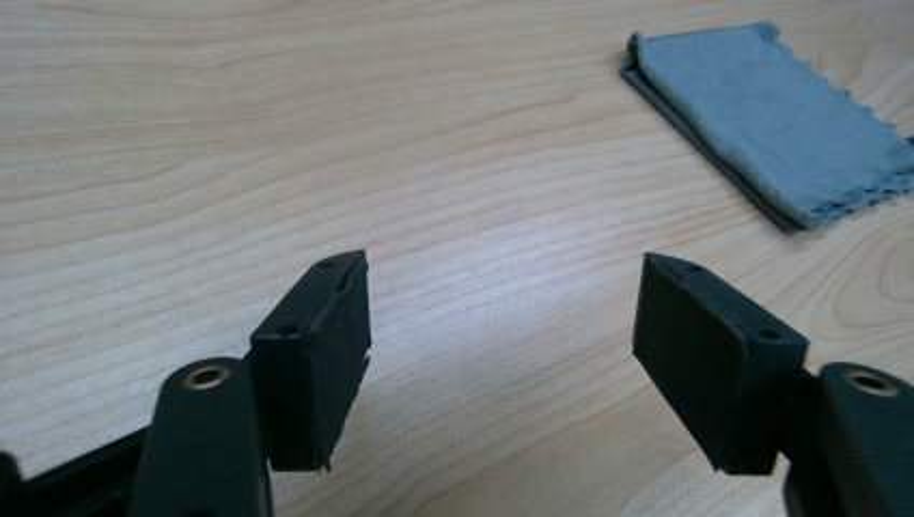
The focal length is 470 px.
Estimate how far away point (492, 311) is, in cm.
13.6
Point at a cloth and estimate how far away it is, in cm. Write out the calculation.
Location: (768, 121)
Edges: (662, 34), (874, 204)
Size in the image = sqrt((874 - 662)^2 + (204 - 34)^2) = 272 px
Real size: about 12.3 cm
Depth = focal length * real size / size in the image = 470 * 12.3 / 272 = 21.3 cm
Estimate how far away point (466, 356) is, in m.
0.127
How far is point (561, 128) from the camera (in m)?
0.191
